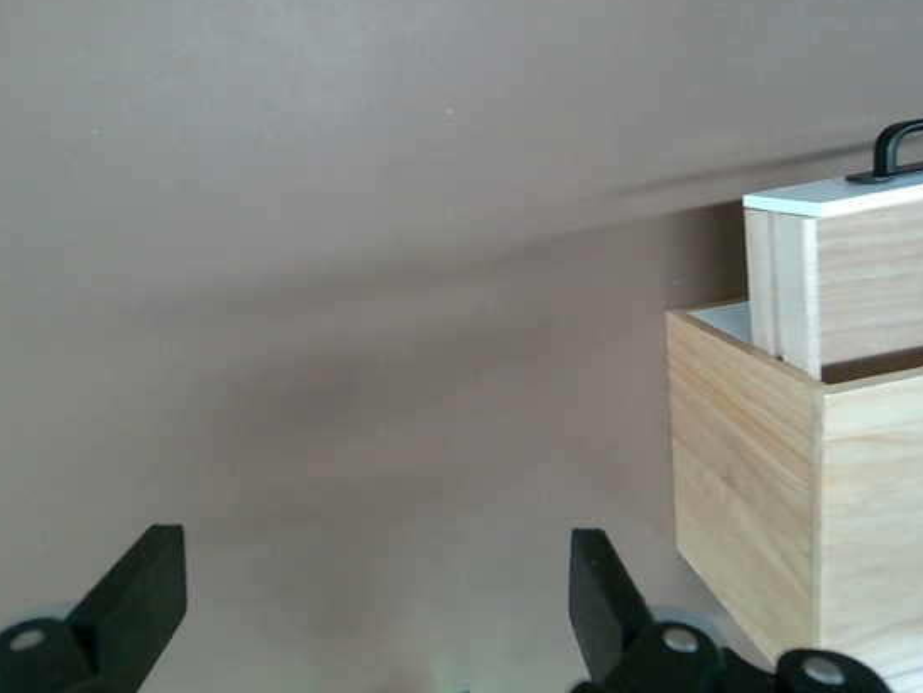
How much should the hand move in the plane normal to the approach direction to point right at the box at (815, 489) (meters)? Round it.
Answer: right 0.27 m, down 0.09 m
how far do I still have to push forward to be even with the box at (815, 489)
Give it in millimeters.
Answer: approx. 256 mm
